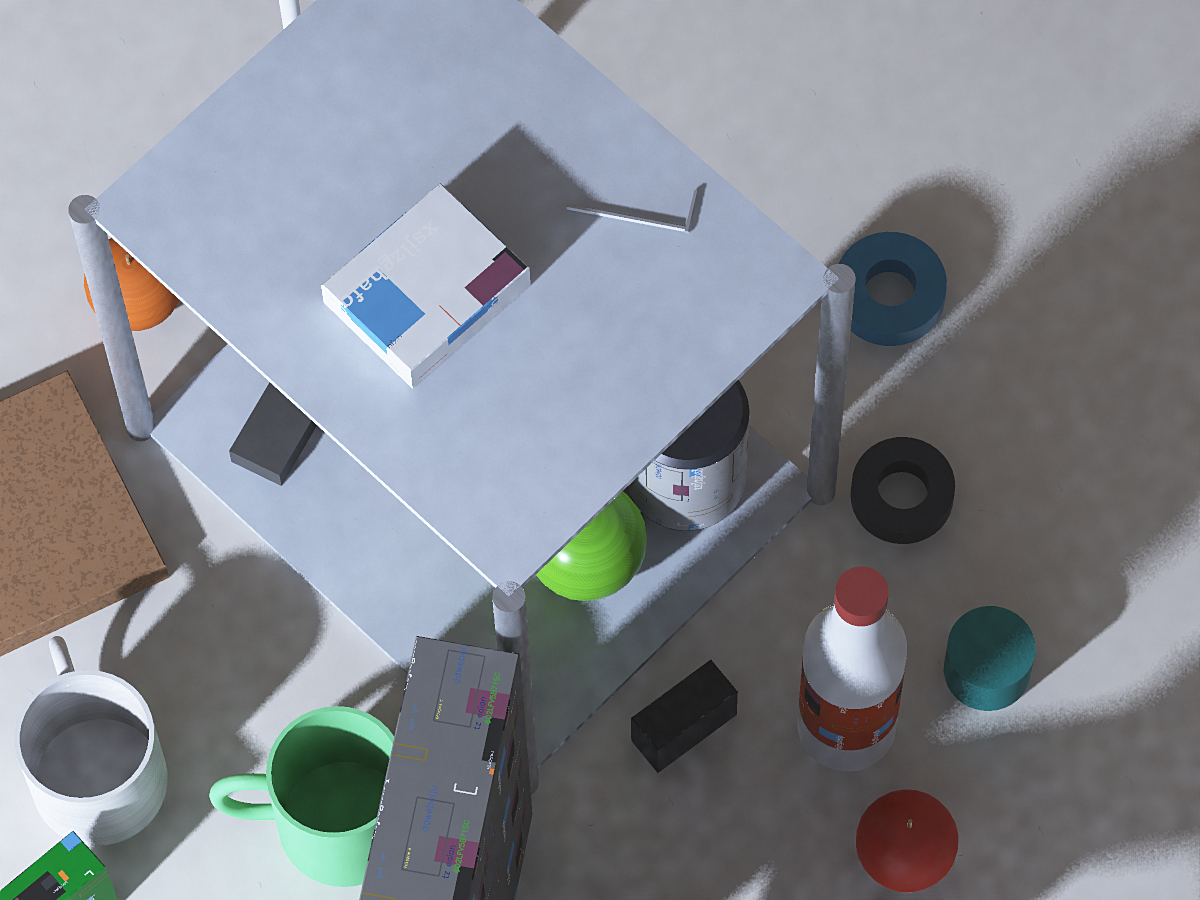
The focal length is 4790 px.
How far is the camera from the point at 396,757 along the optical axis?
102.24 inches

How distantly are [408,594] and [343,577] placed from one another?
42mm

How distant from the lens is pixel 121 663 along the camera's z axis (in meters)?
2.925

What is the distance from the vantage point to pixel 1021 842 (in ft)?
9.434

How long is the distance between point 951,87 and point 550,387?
0.532 metres

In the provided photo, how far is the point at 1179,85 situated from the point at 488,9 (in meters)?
0.549

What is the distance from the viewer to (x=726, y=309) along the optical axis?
8.721ft

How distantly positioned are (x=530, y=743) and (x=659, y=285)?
308mm

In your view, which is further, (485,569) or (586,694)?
(586,694)

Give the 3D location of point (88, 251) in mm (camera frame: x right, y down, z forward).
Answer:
(-290, -113, 2717)

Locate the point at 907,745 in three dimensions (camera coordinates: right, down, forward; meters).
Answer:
(0.186, 0.179, 2.899)

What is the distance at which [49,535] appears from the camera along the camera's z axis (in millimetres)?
2934

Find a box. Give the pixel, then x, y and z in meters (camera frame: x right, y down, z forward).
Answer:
(426,285), at (-0.096, -0.091, 2.638)

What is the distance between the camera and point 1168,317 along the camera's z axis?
3004mm

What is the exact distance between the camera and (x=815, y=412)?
2833mm

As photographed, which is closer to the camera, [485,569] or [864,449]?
[485,569]

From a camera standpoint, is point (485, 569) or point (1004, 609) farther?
point (1004, 609)

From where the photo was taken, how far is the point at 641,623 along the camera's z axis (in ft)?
9.596
